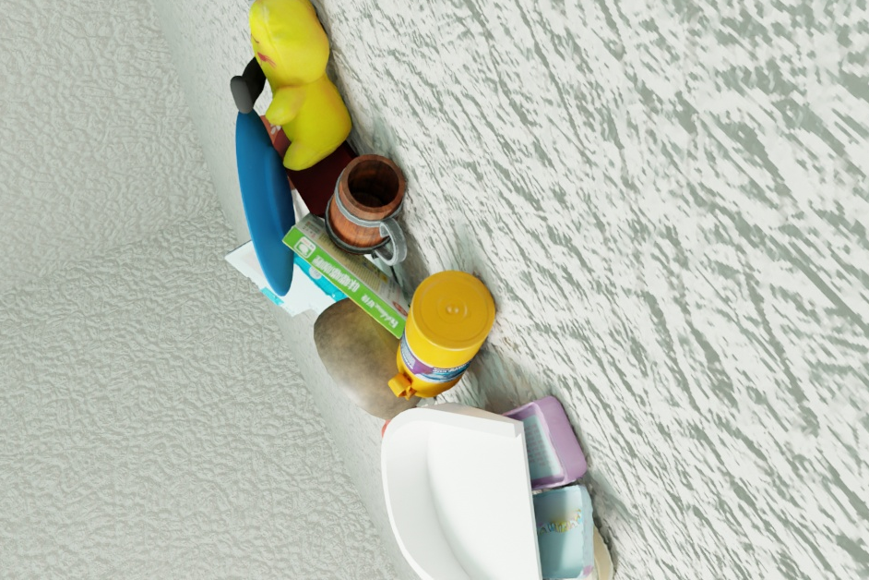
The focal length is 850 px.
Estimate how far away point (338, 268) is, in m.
0.962
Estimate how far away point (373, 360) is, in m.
0.995
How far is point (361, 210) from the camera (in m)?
0.864
